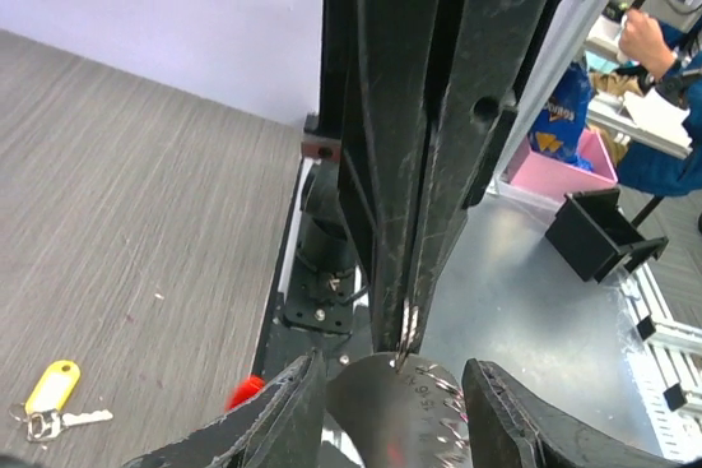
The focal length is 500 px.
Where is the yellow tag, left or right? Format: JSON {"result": "left"}
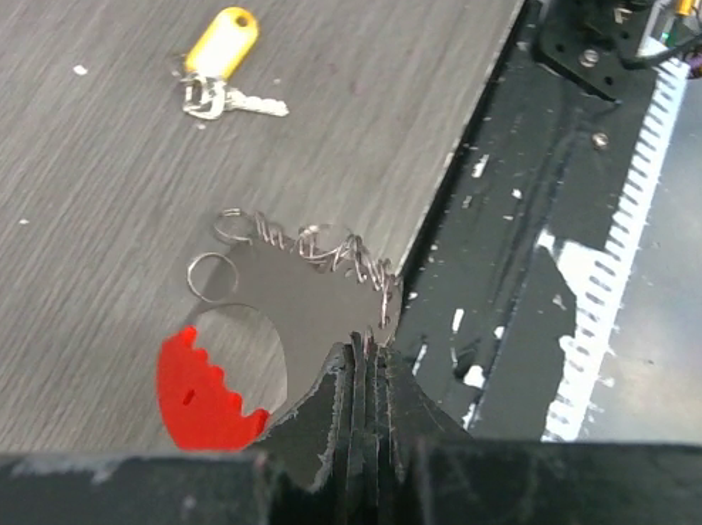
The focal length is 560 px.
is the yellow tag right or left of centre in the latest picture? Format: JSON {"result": "left"}
